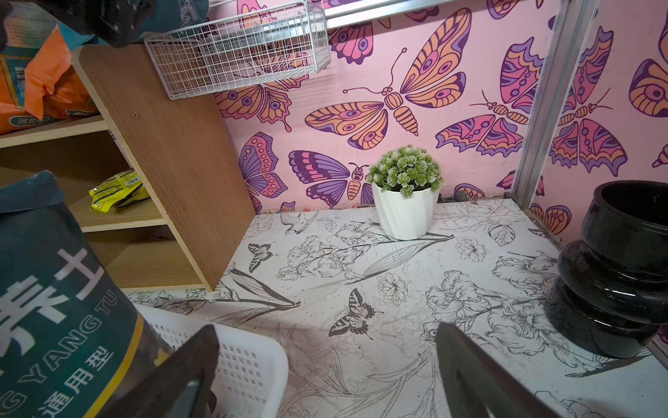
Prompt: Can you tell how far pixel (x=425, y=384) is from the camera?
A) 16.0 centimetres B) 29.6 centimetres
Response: B)

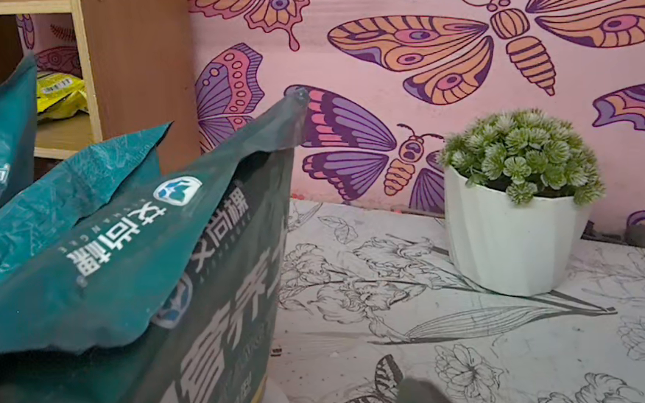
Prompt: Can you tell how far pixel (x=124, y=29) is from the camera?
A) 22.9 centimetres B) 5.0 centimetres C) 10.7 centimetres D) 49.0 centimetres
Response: D)

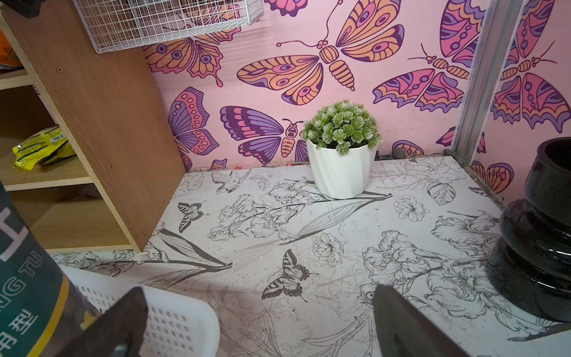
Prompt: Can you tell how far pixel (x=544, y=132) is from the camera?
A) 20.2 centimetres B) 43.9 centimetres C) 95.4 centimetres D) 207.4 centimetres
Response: B)

